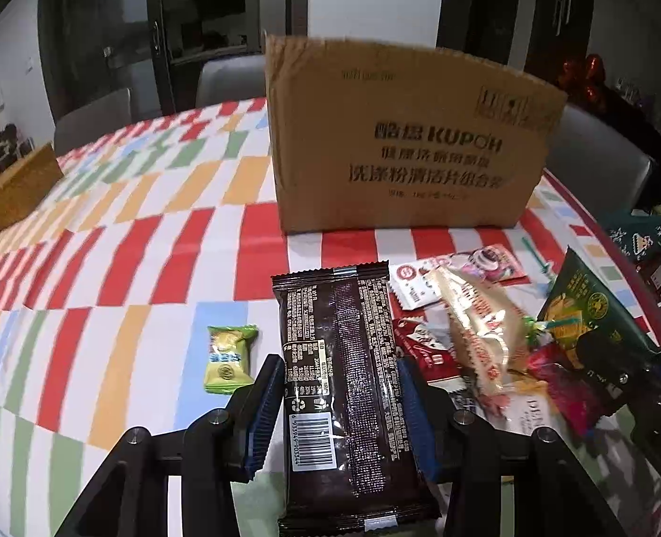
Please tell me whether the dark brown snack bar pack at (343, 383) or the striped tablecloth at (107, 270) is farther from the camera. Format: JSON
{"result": "striped tablecloth"}

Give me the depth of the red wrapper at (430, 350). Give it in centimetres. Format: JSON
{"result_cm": 13.5}

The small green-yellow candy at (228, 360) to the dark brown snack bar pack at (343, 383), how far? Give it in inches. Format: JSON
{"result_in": 2.9}

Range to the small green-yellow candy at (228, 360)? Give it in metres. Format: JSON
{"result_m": 0.148}

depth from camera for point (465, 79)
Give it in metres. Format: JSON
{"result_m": 0.145}

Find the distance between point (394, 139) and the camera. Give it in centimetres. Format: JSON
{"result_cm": 17.9}

